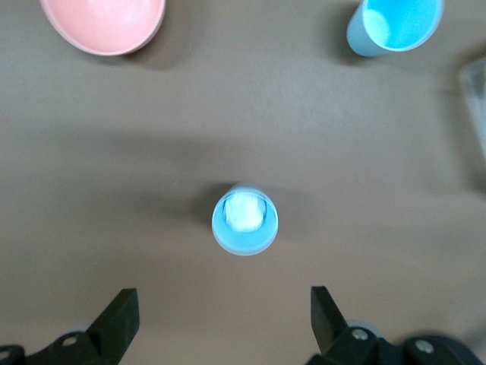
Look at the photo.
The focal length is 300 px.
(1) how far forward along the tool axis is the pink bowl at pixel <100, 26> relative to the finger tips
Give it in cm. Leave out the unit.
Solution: 21.6
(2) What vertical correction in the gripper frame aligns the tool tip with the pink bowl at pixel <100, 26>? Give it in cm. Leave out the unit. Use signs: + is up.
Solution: 22.5
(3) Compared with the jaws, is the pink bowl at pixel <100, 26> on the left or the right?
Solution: left
